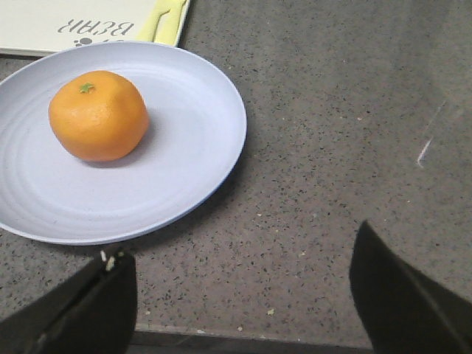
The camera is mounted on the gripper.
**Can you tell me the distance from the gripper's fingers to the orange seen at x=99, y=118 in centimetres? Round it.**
19cm

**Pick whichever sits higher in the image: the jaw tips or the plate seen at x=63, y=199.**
the plate seen at x=63, y=199

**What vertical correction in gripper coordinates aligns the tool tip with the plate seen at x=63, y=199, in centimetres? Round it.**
down 5cm

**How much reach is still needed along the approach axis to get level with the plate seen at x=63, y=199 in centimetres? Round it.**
16cm

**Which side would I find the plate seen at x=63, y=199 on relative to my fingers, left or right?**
left

